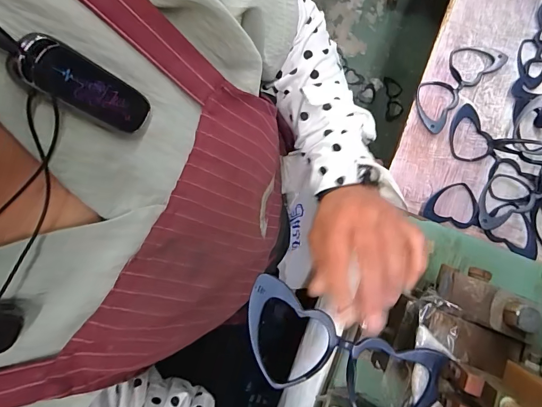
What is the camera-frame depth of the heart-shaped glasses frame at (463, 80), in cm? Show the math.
Opposite edges: (500, 51), (425, 129)
Physical size parallel to the image plane ≈ 14.6 cm
Size in pixels = √((500 - 425)² + (129 - 51)²) = 108 px
Focal length ≈ 360 px
Distance from the camera = focal length · physical size / size in pixels = 360 · 14.6 / 108 = 48.7 cm
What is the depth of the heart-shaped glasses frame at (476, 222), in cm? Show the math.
Opposite edges: (424, 203), (538, 247)
Physical size parallel to the image plane ≈ 15.3 cm
Size in pixels = √((538 - 424)² + (247 - 203)²) = 122 px
Distance from the camera = focal length · physical size / size in pixels = 360 · 15.3 / 122 = 45.1 cm
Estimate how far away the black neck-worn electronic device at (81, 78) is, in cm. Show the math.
Opposite edges: (16, 49), (147, 120)
Physical size parallel to the image plane ≈ 7.5 cm
Size in pixels = √((147 - 16)² + (120 - 49)²) = 149 px
Distance from the camera = focal length · physical size / size in pixels = 360 · 7.5 / 149 = 18.1 cm
